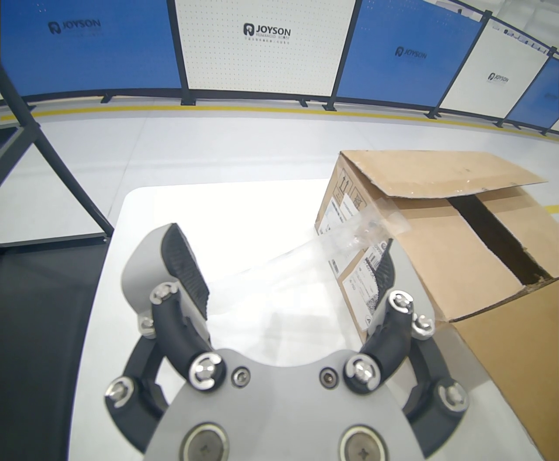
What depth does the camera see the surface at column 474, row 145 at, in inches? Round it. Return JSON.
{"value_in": 91}

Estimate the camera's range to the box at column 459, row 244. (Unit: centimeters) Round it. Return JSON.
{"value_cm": 21}

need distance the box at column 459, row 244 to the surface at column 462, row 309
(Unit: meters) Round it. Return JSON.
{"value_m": 0.08}

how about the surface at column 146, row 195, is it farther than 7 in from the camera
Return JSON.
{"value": true}

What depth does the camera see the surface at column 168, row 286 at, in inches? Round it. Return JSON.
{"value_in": 3}

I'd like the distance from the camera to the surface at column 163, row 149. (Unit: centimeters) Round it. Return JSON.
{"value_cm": 152}

